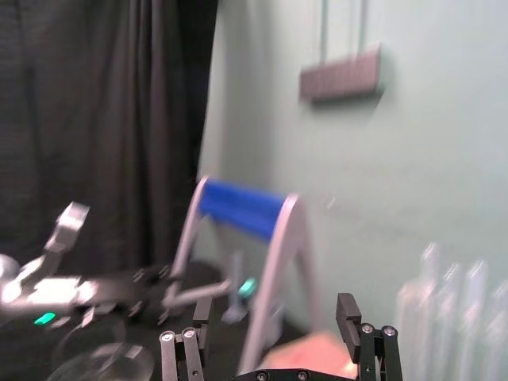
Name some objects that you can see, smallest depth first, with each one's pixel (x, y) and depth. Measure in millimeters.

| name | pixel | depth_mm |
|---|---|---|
| clear plastic tube | [475, 279] | 318 |
| clear plastic tube | [447, 298] | 346 |
| clear plastic tube | [429, 278] | 356 |
| clear plastic tube | [406, 309] | 367 |
| purple wall box | [359, 75] | 734 |
| black curtain | [102, 102] | 1156 |

